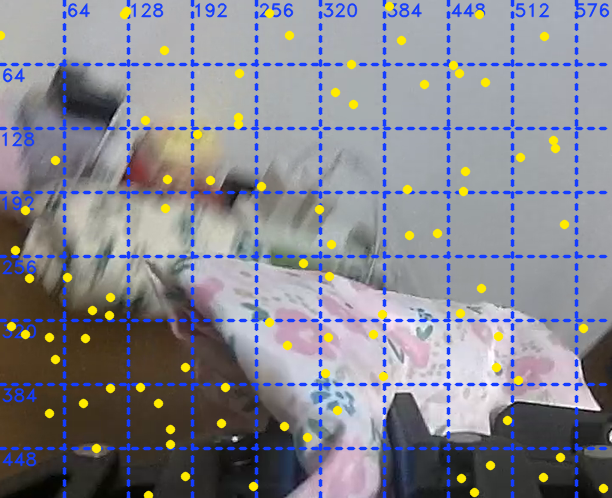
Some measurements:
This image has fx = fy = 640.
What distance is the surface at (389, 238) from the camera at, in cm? Approximately 88.3 centimetres
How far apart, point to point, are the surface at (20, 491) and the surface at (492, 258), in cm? Approximately 99.1 centimetres
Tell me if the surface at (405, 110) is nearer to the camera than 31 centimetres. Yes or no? No
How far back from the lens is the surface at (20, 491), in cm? Approximately 8.5 centimetres
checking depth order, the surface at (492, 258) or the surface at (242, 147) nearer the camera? The surface at (242, 147)
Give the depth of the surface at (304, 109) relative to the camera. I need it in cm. Approximately 70.3 centimetres
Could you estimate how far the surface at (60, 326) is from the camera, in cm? Approximately 42.2 centimetres
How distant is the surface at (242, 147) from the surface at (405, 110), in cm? Approximately 20.9 centimetres
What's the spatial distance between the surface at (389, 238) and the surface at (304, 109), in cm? Approximately 25.7 centimetres
